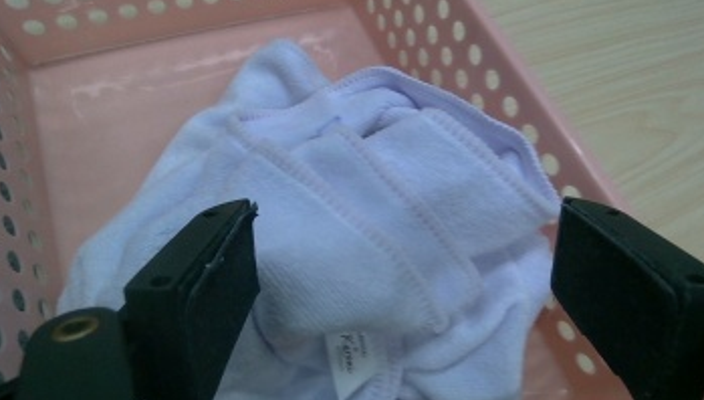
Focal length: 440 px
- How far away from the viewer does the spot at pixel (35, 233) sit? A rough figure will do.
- 185 millimetres
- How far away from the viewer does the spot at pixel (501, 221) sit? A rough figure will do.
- 146 millimetres
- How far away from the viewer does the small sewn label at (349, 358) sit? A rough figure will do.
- 151 millimetres
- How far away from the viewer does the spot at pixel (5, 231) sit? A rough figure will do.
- 163 millimetres
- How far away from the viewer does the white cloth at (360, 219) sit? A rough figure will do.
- 136 millimetres
